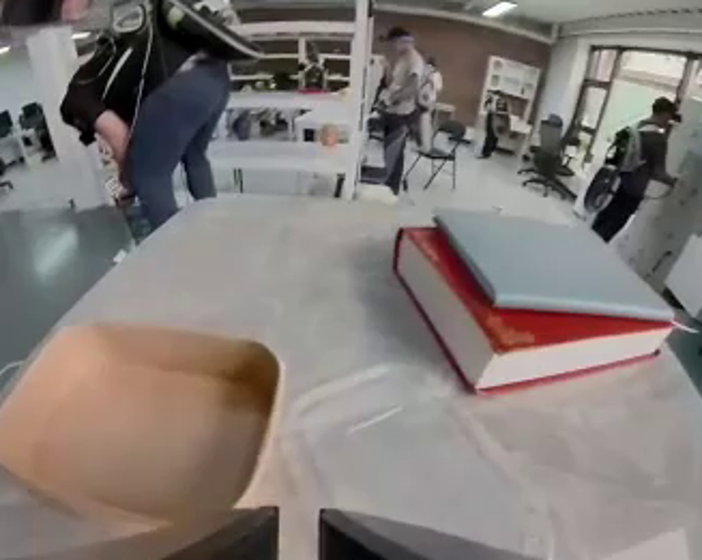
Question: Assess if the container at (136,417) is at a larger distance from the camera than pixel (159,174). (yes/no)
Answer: no

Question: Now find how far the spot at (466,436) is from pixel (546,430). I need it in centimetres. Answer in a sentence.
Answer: The segment joining pixel (546,430) and the spot at (466,436) has a length of 6.9 centimeters.

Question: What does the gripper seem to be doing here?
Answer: It seems to be working with items on a table, though it's not clear which one it will handle.

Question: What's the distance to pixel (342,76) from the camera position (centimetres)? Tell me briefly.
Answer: The distance between the lens and pixel (342,76) is 569.6 centimeters.

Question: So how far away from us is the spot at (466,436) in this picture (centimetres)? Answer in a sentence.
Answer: Along the camera's viewing axis, the spot at (466,436) is 19.6 centimeters out.

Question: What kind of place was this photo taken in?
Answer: A large, bright indoor workspace.

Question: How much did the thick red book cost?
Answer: Can't tell from the photo.

